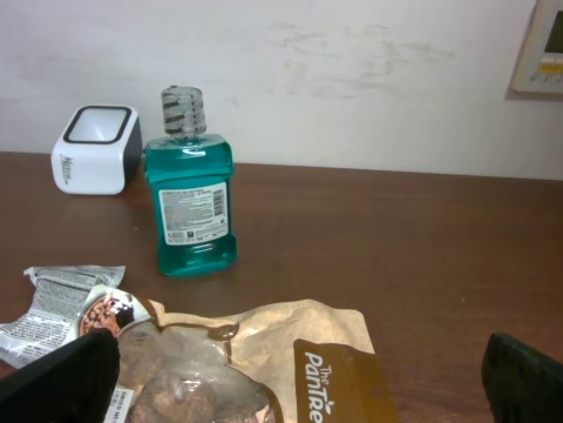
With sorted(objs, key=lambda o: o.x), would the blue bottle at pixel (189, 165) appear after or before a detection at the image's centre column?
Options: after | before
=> before
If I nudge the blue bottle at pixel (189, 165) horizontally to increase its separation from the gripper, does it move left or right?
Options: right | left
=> left
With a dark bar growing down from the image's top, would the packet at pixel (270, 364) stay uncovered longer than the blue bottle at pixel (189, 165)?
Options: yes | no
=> yes
